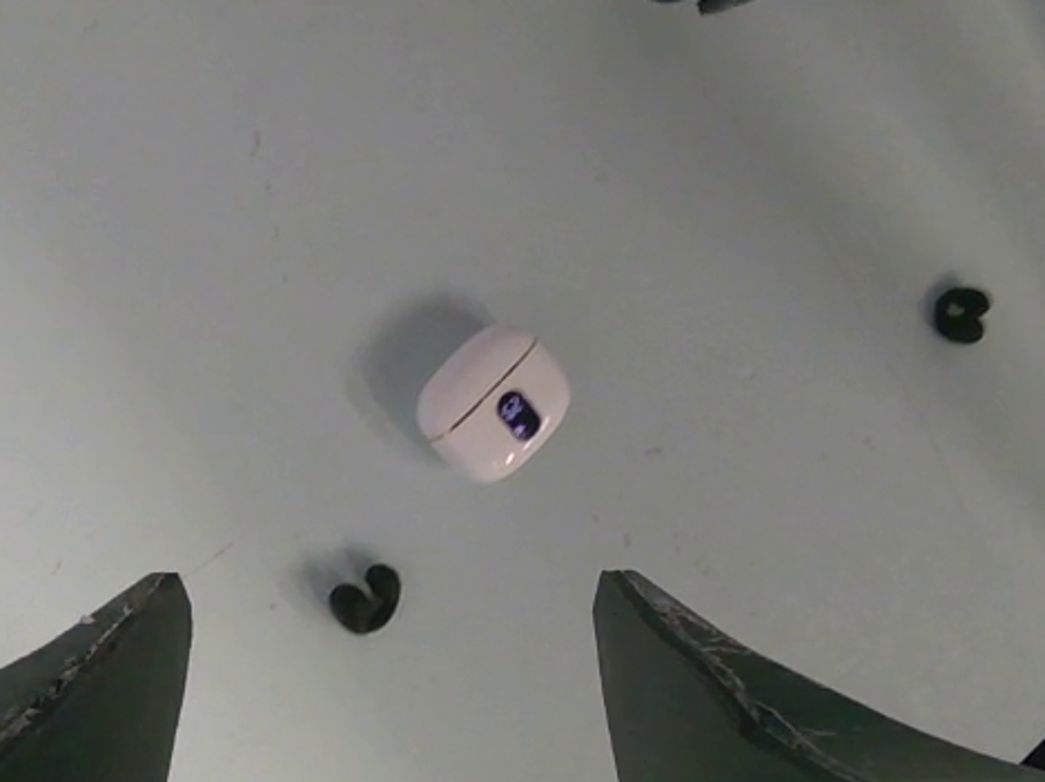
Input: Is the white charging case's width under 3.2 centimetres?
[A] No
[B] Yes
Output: A
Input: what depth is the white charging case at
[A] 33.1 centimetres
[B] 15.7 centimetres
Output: A
